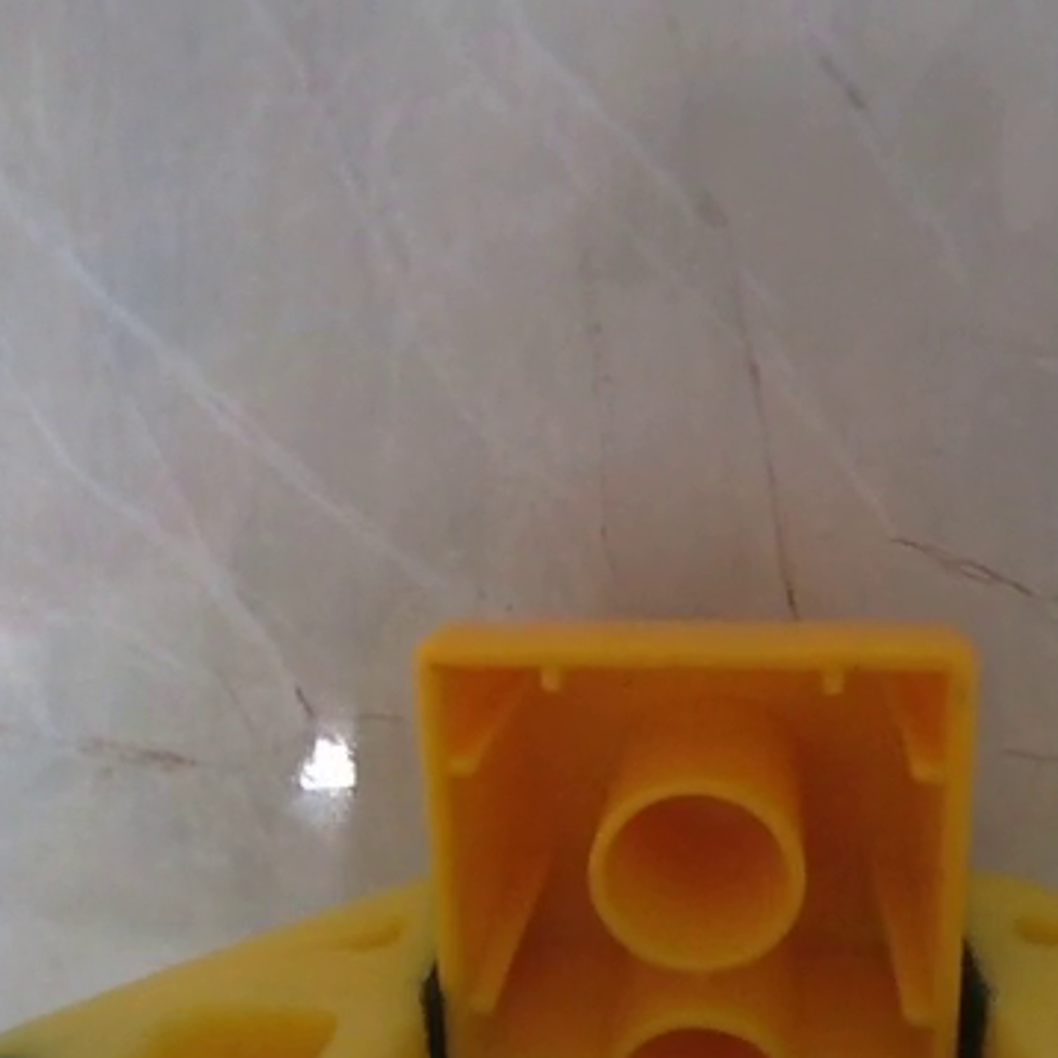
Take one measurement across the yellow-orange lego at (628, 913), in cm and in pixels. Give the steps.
True size ≈ 3.1 cm
Opposite edges: (437, 913), (962, 913)
Size in pixels = 962 - 437 = 525 px
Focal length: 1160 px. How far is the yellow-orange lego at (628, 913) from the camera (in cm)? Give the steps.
Depth = focal length × true size / size in pixels = 1160 × 3.1 / 525 = 6.8 cm
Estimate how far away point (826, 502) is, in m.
0.086
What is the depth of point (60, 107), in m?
0.083
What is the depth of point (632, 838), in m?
0.070
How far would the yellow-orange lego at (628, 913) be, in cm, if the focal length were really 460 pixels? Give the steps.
Depth = focal length × true size / size in pixels = 460 × 3.1 / 525 = 2.7 cm
